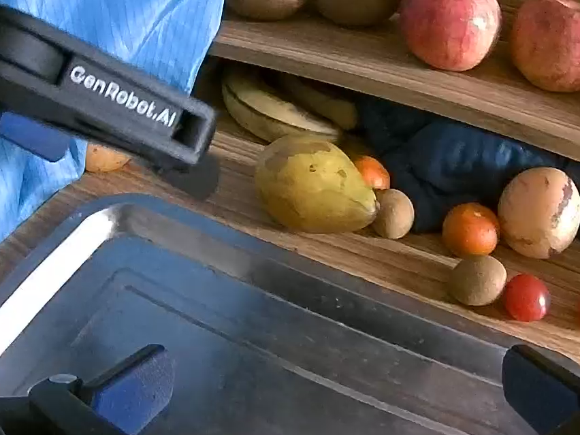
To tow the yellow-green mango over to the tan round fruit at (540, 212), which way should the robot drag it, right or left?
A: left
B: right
B: right
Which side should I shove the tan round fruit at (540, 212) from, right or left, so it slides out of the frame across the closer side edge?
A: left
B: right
A: left
